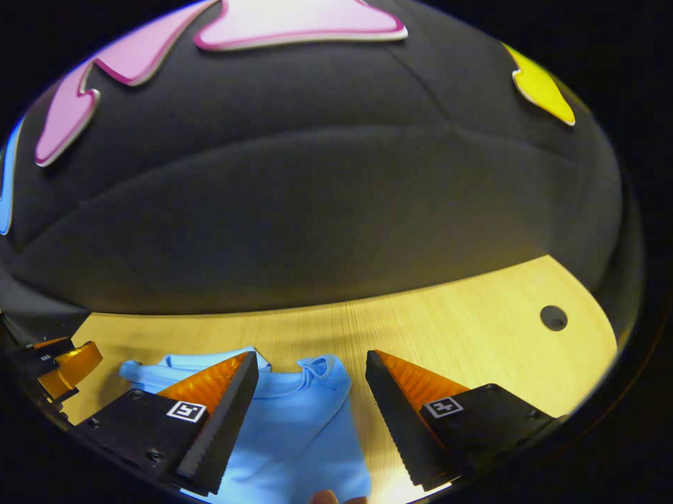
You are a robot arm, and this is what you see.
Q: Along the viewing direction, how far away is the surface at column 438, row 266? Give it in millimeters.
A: About 270 millimeters.
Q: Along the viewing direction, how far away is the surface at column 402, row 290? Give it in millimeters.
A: About 297 millimeters.
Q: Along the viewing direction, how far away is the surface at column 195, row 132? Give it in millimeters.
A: About 122 millimeters.
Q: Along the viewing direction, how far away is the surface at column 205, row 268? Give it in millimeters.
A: About 221 millimeters.
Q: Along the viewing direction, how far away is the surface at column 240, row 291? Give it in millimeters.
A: About 258 millimeters.
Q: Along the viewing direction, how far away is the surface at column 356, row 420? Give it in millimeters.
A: About 144 millimeters.
